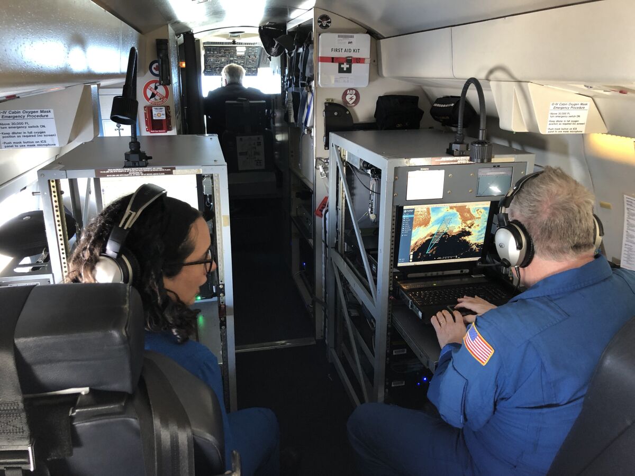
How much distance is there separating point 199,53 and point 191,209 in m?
6.74

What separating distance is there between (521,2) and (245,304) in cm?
352

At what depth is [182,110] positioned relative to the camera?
5.96 meters

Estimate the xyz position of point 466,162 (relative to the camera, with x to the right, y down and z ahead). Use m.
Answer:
(0.73, -0.37, 2.36)

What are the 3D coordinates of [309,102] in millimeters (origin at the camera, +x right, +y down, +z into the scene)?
(-59, -1036, 3711)

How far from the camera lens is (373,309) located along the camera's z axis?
8.73 feet

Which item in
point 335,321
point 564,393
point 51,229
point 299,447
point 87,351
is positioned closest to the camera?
point 87,351

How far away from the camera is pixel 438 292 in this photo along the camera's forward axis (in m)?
2.45

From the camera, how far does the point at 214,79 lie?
1016cm

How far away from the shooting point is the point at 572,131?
2105 mm

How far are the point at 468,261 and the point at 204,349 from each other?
1.58 m

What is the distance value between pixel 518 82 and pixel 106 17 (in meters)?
2.09

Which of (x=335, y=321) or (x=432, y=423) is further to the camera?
(x=335, y=321)

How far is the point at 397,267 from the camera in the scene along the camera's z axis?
259cm

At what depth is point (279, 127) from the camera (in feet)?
18.8

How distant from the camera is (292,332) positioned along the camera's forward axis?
4.18m

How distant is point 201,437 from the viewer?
99 cm

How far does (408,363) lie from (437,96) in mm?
1912

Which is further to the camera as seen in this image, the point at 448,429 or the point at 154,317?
the point at 448,429

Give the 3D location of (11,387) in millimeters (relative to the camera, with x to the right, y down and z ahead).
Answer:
(-493, 242, 780)

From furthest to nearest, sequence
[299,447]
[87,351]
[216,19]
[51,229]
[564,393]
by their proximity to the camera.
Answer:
[216,19] > [299,447] > [51,229] > [564,393] > [87,351]

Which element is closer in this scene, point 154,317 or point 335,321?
point 154,317

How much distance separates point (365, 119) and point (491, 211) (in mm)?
1456
